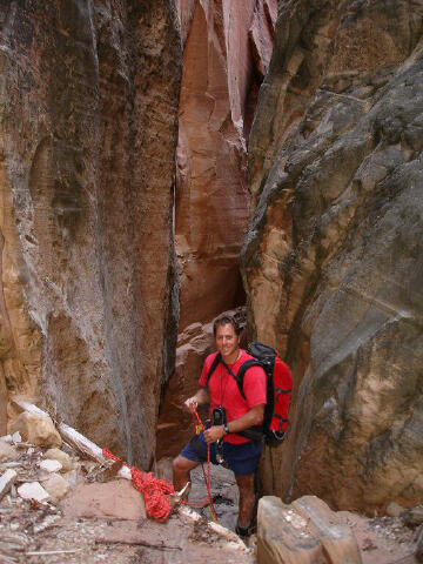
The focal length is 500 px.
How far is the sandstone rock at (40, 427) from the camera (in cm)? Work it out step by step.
Edge pixels: (12, 427), (60, 437)
Real span ≈ 32.6 cm
Apparent span = √((60 - 12)² + (437 - 427)²) = 49 px
Distance from the camera = focal length · real span / apparent span = 500 · 32.6 / 49 = 332.7 cm
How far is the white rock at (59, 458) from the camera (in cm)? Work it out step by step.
Edge pixels: (47, 449), (72, 468)
Real span ≈ 20.1 cm
Apparent span = √((72 - 47)² + (468 - 449)²) = 31 px
Distance from the camera = focal length · real span / apparent span = 500 · 20.1 / 31 = 324.2 cm
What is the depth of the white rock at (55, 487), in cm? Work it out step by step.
Edge pixels: (47, 475), (62, 499)
Real span ≈ 16.2 cm
Apparent span = √((62 - 47)² + (499 - 475)²) = 28 px
Distance from the camera = focal length · real span / apparent span = 500 · 16.2 / 28 = 289.3 cm
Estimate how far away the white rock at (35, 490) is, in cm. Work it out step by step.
Edge pixels: (17, 490), (49, 496)
Real span ≈ 18.6 cm
Apparent span = √((49 - 17)² + (496 - 490)²) = 33 px
Distance from the camera = focal length · real span / apparent span = 500 · 18.6 / 33 = 281.8 cm
